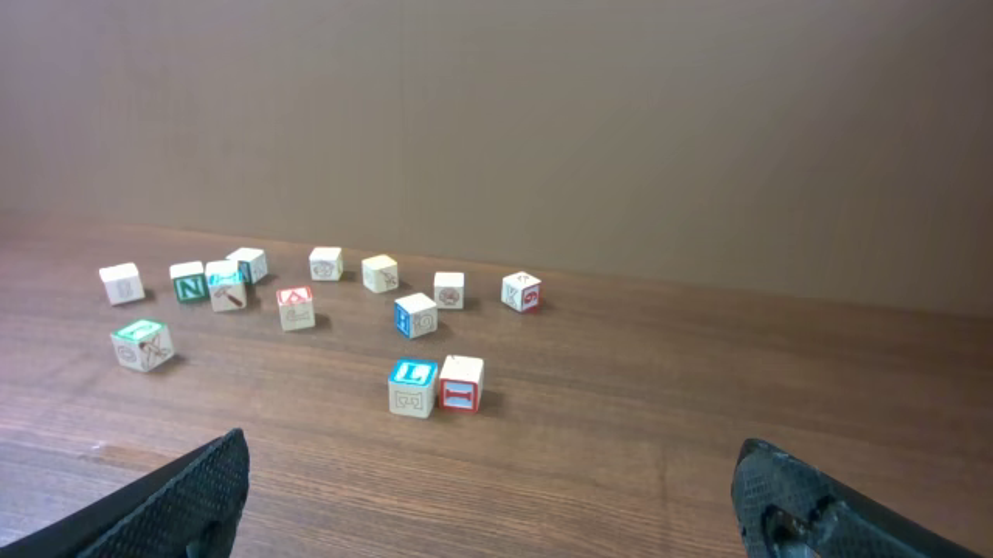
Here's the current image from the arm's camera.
### For the blue-lettered cube at pixel column 415, row 372 to have a smaller x coordinate than the green-faced cube at pixel column 188, row 276, which way must the x-axis increase across the image: left or right?
left

### Splitting the picture with one vertical line so the red-faced cube at pixel column 460, row 389 and the green-faced cube at pixel column 188, row 276 land on different sides, which side gets the red-faced cube at pixel column 460, row 389: right or left?
right

